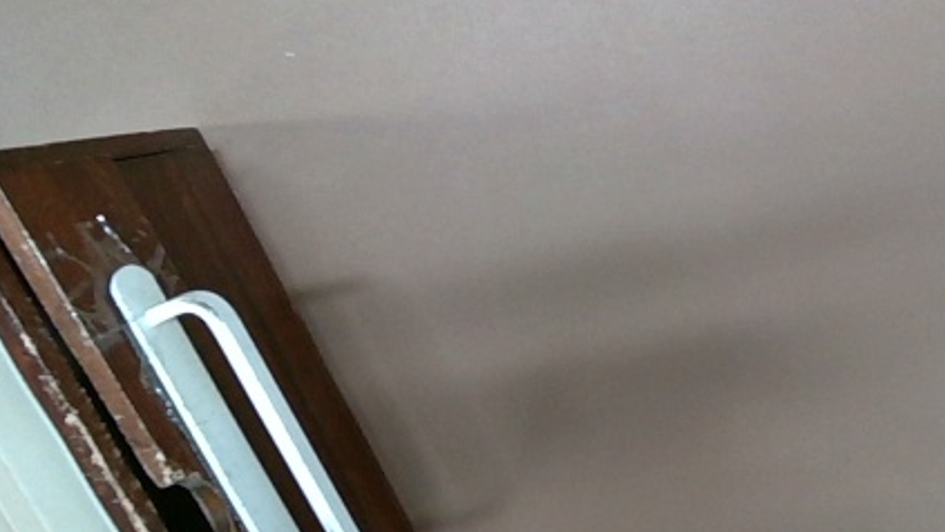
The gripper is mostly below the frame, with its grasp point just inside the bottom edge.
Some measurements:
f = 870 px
Operator: How far to the left or right of where the gripper is pointing is the white bar handle located at (253, 452), in inches?
Robot: 5.9 to the left
Operator: Would you say the drawer located at (275, 309) is left or right of the gripper?
Robot: left
Operator: By how much should the gripper move forward to bring its tips level with the drawer located at (275, 309), in inches? Just the number.
Robot: 14.5
Operator: In the approach direction, what's the distance between the fingertips and the white bar handle located at (253, 452), in inches? Just the number.
Robot: 9.6
